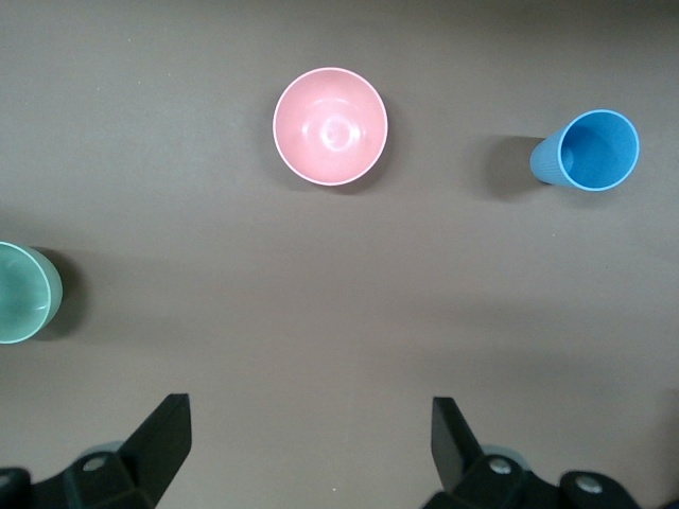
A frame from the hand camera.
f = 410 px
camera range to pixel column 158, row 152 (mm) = 548
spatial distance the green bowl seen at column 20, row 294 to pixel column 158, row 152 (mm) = 280
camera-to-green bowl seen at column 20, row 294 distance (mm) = 567
